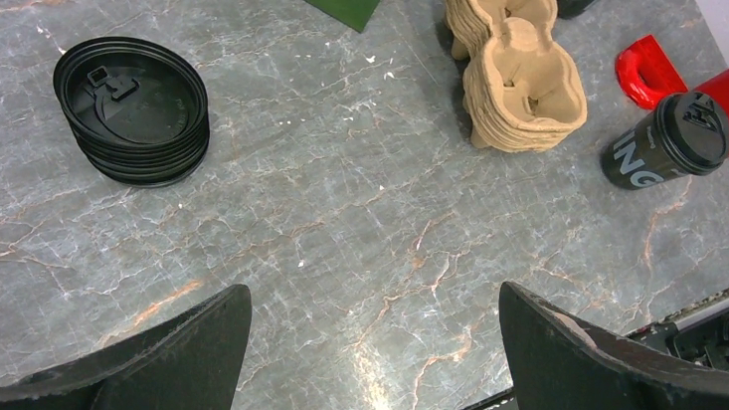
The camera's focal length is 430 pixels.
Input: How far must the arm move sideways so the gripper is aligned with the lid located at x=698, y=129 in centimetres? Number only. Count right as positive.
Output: 32.3
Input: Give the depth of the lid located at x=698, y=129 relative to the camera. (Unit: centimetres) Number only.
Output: 42.5
